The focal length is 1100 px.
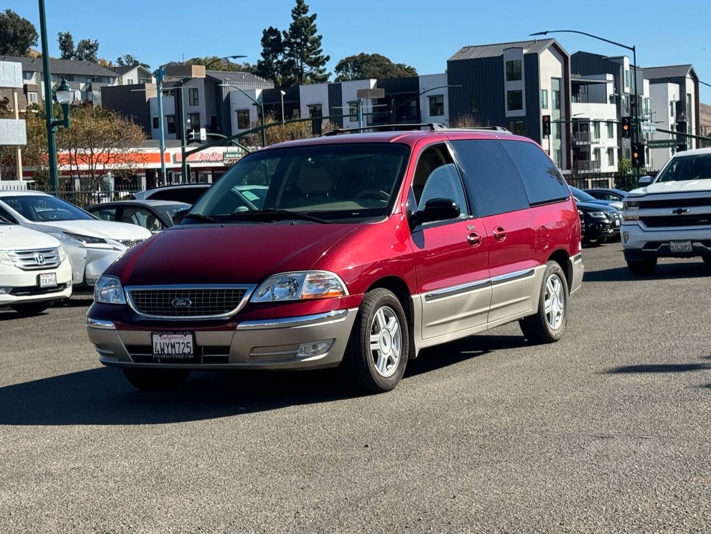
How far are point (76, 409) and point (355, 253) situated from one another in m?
2.24

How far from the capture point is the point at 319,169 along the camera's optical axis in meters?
8.59

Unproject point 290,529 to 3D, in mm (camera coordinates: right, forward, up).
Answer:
(-280, 4707, -1126)

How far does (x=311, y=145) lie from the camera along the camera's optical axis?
8922 millimetres

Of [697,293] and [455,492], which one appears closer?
[455,492]

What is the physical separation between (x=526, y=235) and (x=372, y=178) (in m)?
1.96

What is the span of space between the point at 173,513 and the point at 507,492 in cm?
156

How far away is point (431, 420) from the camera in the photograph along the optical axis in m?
6.82

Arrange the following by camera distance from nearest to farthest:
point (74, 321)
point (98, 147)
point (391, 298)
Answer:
point (391, 298) < point (74, 321) < point (98, 147)

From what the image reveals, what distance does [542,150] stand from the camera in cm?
1117

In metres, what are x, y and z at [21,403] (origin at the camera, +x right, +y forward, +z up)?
(-2.42, 7.96, -0.99)

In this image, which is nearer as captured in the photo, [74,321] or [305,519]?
[305,519]

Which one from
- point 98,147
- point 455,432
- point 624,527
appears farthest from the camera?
point 98,147

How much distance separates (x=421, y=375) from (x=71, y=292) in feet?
25.7

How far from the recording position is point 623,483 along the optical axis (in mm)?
5285

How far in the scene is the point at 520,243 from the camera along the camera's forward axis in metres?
9.57

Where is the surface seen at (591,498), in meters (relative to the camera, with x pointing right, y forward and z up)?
(1.09, 5.05, -1.06)

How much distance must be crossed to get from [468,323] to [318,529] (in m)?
4.28

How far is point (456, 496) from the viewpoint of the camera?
514 centimetres

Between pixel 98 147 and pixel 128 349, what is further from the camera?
pixel 98 147

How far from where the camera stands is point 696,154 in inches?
701

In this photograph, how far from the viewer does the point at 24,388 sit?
8.62 m

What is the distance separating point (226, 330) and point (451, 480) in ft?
7.43
